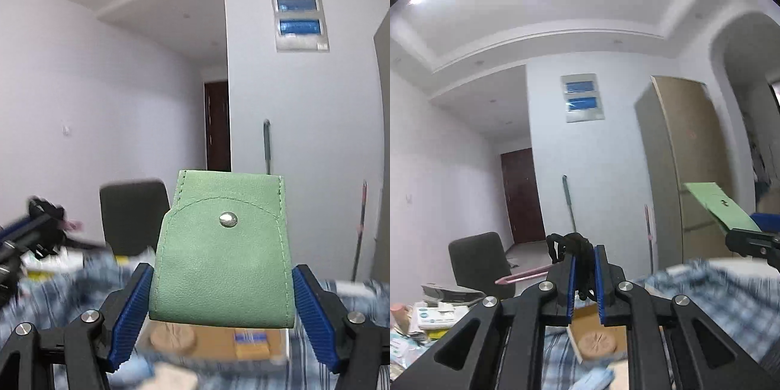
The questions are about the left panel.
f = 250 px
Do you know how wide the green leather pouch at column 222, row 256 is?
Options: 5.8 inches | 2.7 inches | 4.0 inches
2.7 inches
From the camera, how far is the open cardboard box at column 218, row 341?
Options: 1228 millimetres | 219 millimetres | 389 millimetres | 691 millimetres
389 millimetres
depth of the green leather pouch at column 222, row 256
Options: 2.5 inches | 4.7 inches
4.7 inches
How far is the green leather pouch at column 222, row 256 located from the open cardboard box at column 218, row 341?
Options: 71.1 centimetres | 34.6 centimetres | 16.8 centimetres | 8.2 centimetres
34.6 centimetres
